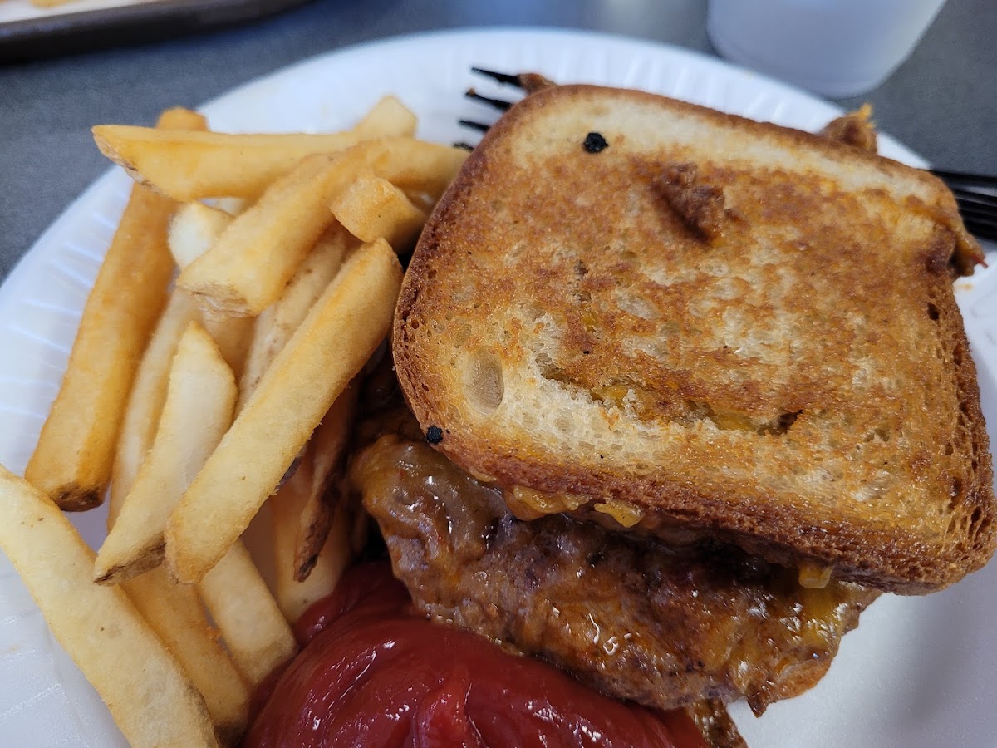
Query: the depth at the burger patty in inches?
Result: Around 6.6 inches.
Query: the depth at the french fry at (109, 351) in inches?
Result: Around 6.9 inches.
Query: Teleop here, how wide is the french fry at (109, 351) so I can set the jaws in inches?
Result: 0.5 inches
Query: How long is the burger patty please in inches?
Result: Looks like 4.0 inches.
